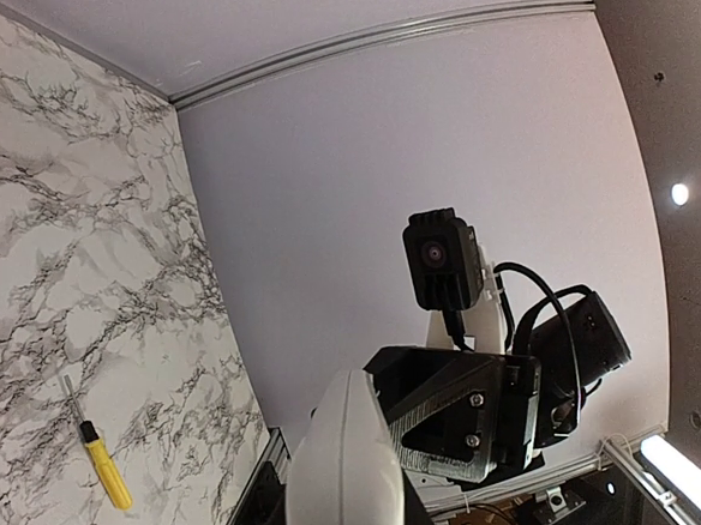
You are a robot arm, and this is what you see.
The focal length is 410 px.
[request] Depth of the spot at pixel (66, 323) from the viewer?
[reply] 13.2 inches or so.
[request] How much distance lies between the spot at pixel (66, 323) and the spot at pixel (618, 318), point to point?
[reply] 37.8 inches
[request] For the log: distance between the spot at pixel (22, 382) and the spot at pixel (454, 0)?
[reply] Around 34.2 inches.
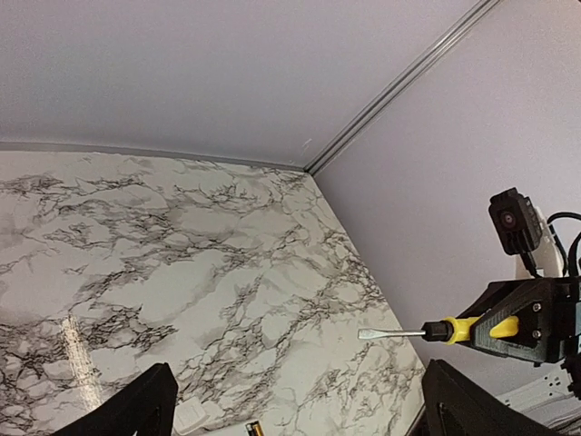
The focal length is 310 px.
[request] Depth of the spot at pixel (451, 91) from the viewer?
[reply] 26.5 inches or so.
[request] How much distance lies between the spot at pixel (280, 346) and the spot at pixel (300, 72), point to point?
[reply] 20.5 inches
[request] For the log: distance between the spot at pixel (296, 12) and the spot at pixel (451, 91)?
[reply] Around 18.3 inches.
